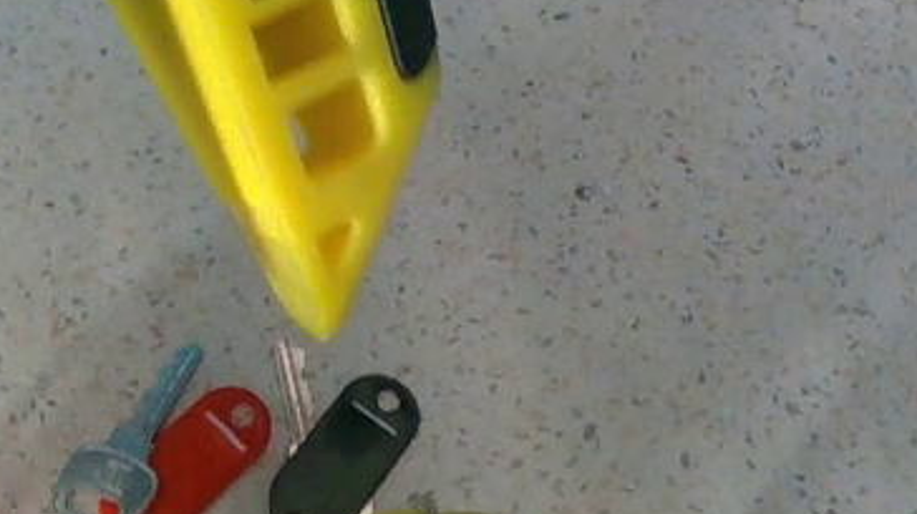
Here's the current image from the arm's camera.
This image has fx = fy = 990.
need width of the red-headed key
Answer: 22 millimeters
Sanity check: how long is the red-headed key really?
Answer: 39 millimeters
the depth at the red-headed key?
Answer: 246 millimeters
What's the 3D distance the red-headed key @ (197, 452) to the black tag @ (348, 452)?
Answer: 38 millimeters
